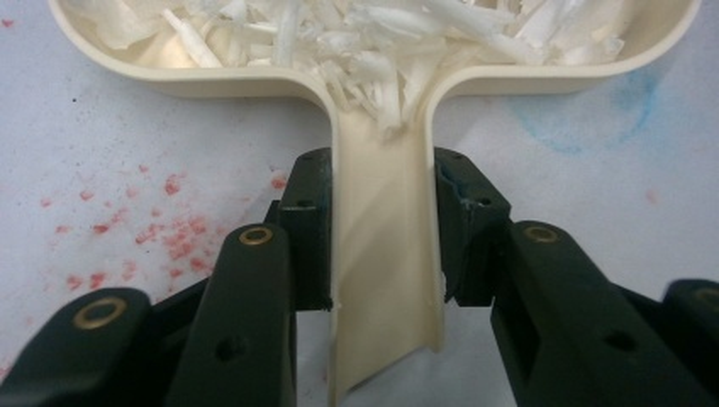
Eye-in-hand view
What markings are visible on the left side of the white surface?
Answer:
Scattered red specks and blotches
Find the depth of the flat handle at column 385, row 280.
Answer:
9.1 cm.
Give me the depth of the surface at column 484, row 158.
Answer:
11.1 cm.
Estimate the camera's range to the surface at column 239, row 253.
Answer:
6.0 cm.
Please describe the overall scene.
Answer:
Two black gripper jaws clasp the channelled handle of a cream-coloured plastic tool. The wide end of the tool, at the top of the view, contains white, shredded or flaky pieces. Beneath it lies a pale surface marked with red spots on the left and a faint blue circular stain on the right.
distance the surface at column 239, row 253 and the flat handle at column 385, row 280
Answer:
4.2 cm.
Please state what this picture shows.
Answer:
A black two-fingered gripper holds a cream-coloured scoop-like tool by its handle, with white shredded pieces in its wide end, above a stained white surface.
